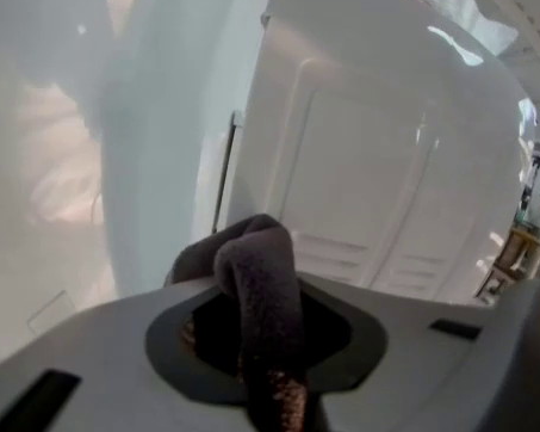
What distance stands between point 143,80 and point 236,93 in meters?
0.640

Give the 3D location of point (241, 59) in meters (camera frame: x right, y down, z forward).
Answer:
(-0.129, -0.713, 0.624)

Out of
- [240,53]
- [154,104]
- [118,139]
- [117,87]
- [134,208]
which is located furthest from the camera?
[240,53]

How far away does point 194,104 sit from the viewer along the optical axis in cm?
43.5

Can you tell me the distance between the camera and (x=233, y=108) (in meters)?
0.778

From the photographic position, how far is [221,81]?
0.537 m

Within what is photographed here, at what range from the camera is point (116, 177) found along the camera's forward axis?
0.260 m

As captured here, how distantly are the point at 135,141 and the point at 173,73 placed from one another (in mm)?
179

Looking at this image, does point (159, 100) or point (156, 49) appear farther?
point (159, 100)

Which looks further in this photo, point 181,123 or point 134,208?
point 181,123

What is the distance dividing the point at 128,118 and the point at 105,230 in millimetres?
214

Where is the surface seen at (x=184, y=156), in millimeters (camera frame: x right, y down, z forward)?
(-264, -175, 494)

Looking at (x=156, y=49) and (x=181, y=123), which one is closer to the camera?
(x=156, y=49)

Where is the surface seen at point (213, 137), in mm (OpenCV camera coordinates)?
(-234, -320, 675)

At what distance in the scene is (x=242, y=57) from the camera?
2.078 feet

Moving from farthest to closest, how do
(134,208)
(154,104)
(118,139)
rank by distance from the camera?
(134,208)
(154,104)
(118,139)

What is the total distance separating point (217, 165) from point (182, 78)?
0.527 metres

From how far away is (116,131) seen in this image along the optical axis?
0.221 meters

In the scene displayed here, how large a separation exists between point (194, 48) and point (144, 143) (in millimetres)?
281

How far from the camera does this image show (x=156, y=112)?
0.985 ft

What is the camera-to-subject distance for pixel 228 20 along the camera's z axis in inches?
14.56

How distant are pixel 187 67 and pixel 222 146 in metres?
0.494

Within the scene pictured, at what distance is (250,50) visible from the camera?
69.3cm
